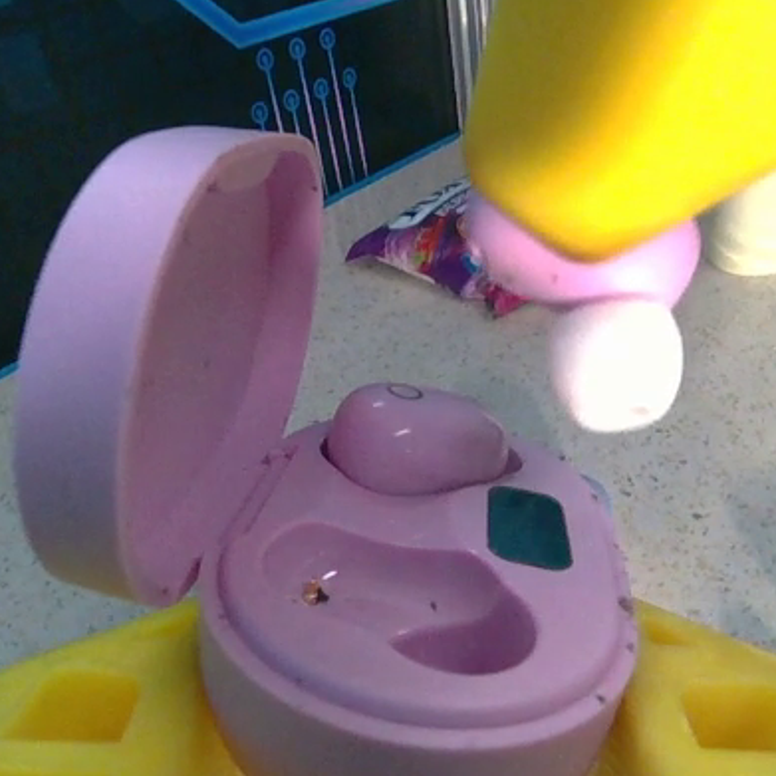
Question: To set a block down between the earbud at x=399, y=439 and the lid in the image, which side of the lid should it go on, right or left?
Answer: right

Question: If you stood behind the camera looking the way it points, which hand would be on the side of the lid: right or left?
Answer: left

